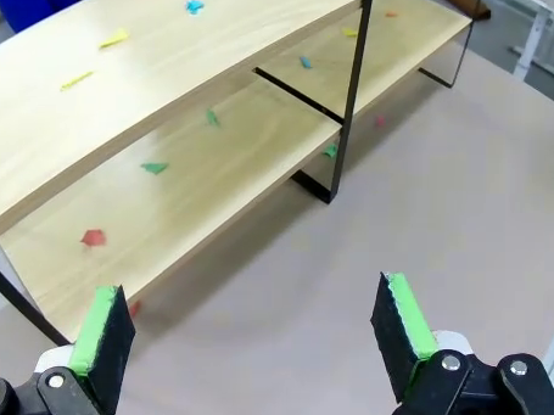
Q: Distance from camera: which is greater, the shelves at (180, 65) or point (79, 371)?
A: The shelves at (180, 65).
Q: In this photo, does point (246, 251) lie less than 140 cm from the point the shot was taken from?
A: Yes.
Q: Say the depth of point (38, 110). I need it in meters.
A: 0.281 m.
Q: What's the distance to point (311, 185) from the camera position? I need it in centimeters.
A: 68.0 cm.
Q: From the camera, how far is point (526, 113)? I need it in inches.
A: 31.9 in.
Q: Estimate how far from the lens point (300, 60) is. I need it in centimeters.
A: 61.4 cm.
